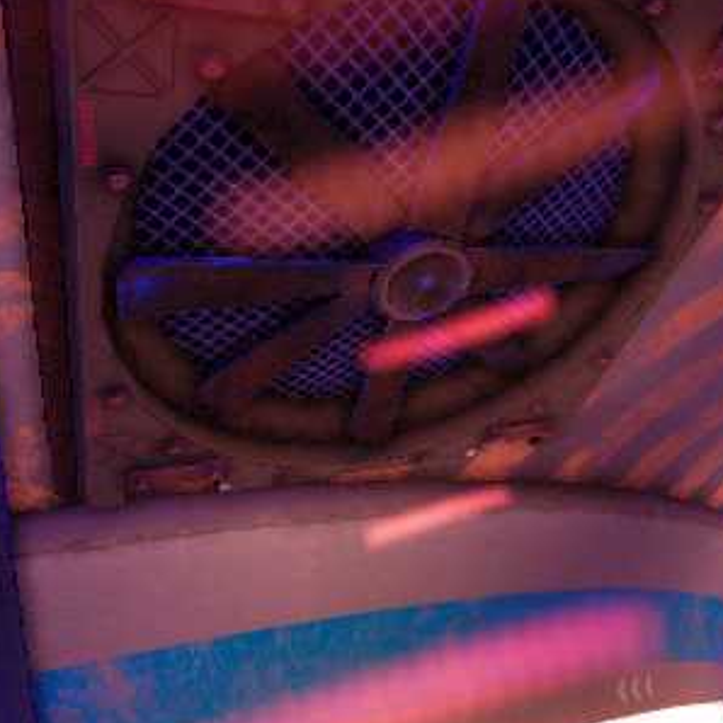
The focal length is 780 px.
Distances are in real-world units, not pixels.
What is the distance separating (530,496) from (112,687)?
6105 mm

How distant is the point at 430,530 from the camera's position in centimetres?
1025

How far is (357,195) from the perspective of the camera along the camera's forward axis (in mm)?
6140

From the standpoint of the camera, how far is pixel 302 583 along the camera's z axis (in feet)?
31.6

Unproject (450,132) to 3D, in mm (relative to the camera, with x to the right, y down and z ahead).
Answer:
(666, -1607, 5703)

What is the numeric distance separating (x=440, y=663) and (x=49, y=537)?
19.4 feet

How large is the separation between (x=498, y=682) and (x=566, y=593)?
1.96 meters

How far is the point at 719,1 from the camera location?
5.27m

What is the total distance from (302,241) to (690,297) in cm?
598

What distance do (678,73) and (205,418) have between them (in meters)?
5.06

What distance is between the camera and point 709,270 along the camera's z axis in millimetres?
9755

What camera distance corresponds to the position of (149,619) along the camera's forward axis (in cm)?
888

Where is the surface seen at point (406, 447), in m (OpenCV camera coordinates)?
(0.54, 1.00, 8.62)

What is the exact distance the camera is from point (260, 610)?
374 inches

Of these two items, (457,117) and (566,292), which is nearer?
(457,117)

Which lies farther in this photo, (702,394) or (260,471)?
(702,394)

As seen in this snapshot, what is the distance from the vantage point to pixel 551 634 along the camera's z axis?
1260cm

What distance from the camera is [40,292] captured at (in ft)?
19.2

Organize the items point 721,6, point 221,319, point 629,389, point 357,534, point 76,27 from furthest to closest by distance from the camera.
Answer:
point 629,389, point 357,534, point 221,319, point 721,6, point 76,27

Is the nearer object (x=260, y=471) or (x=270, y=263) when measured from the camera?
(x=270, y=263)

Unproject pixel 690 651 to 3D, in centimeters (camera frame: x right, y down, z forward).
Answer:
(733, 648, 1602)

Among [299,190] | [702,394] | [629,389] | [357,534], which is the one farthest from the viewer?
[702,394]

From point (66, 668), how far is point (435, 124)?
6.95 m
